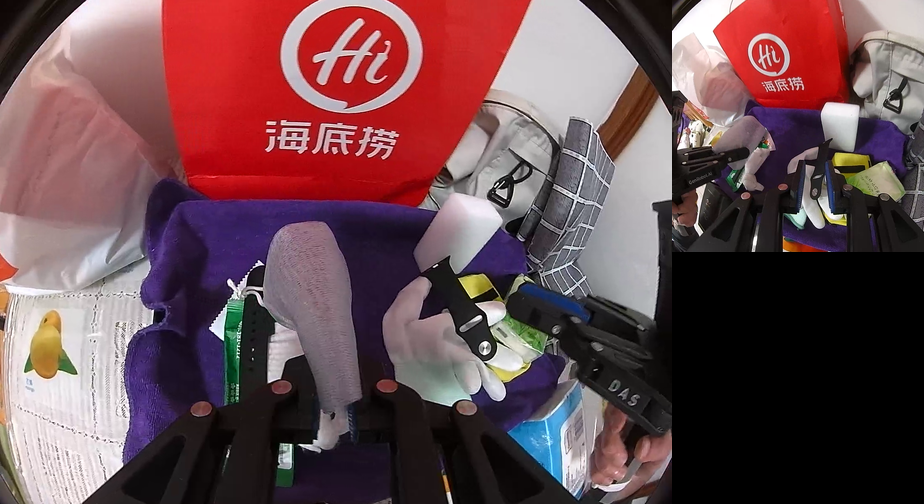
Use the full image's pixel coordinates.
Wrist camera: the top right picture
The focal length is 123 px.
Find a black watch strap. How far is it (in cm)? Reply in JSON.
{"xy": [818, 172], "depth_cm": 16.2}
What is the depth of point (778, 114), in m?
0.260
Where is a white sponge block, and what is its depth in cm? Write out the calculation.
Position in the image: (840, 127)
Endpoints: (822, 124), (857, 129)
Span in the image = sqrt((857 - 822)**2 + (129 - 124)**2) = 35 px
Physical span ~ 5.0 cm
Distance from the camera = focal length * physical span / span in the image = 123 * 5.0 / 35 = 17.6 cm
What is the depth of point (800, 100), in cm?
23.4
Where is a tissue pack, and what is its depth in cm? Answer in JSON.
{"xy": [876, 182], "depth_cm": 11.8}
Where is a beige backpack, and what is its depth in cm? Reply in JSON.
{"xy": [892, 77], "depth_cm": 14.5}
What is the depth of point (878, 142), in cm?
17.7
